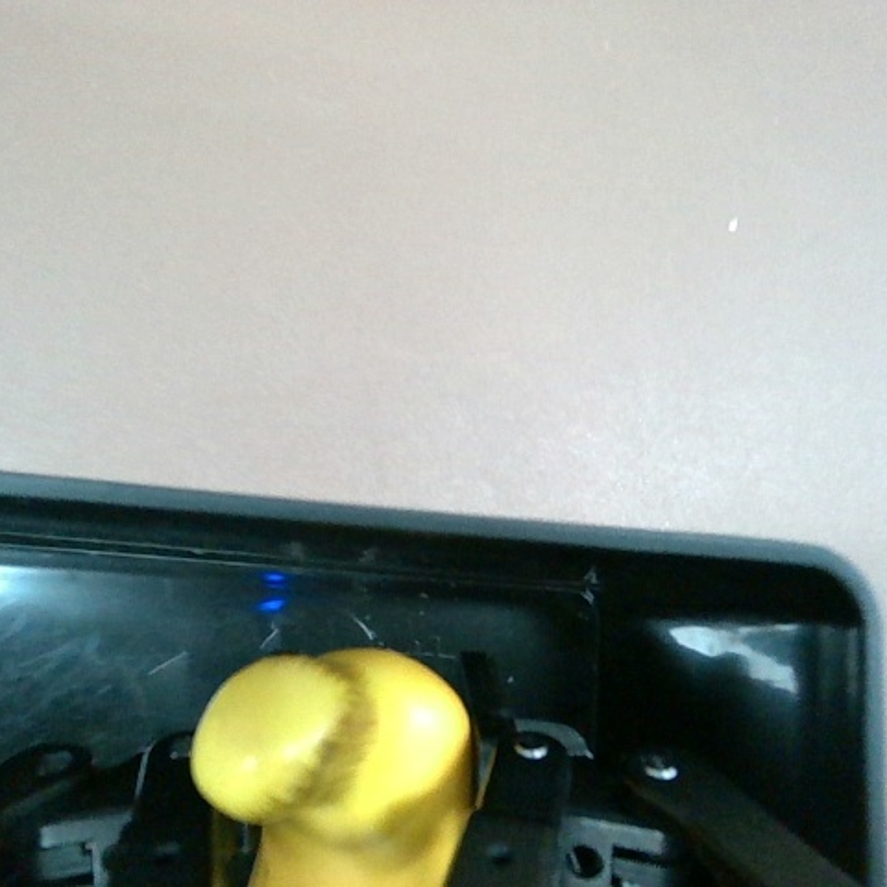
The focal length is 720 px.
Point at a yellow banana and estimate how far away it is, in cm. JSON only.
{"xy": [335, 749], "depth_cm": 10.4}
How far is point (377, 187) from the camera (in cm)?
22.8
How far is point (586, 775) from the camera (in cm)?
11.4
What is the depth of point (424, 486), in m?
0.21
